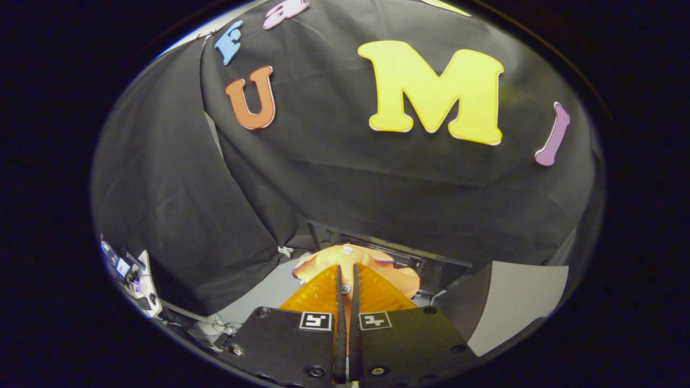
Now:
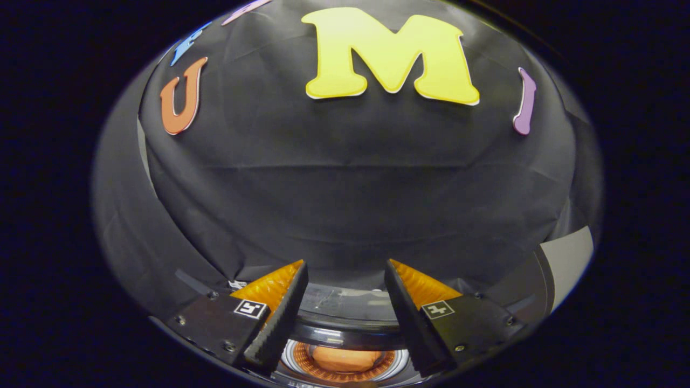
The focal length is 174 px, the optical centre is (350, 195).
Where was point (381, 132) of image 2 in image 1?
[421, 154]
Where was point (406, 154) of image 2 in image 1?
[435, 169]
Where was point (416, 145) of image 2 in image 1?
[442, 164]
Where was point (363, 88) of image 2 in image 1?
[409, 126]
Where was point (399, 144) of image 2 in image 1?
[431, 162]
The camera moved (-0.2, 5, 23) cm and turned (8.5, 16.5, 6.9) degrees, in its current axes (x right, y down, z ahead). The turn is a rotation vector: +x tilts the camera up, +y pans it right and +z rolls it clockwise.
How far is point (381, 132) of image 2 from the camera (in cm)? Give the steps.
In image 1: (421, 154)
Lens distortion: too large to triangulate
Depth by eye ≈ 28.6 cm
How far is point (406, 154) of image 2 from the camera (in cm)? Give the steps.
In image 1: (435, 169)
Lens distortion: too large to triangulate
Depth by eye ≈ 30.7 cm
